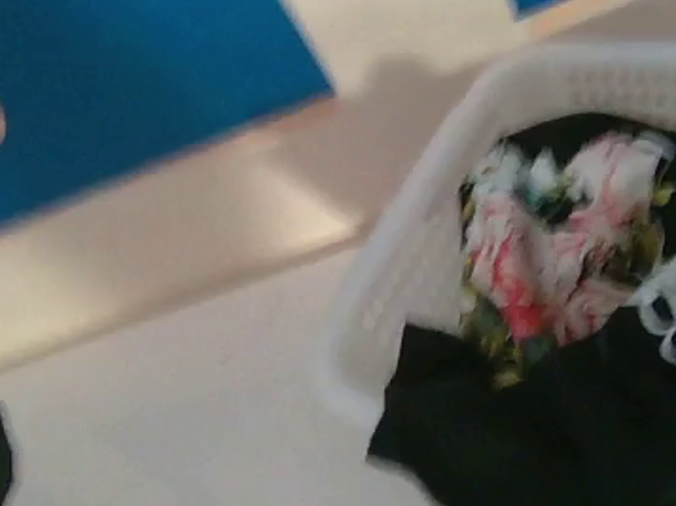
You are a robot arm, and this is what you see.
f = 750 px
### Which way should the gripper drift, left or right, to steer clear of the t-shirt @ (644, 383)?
left

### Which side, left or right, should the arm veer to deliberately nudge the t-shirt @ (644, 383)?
right

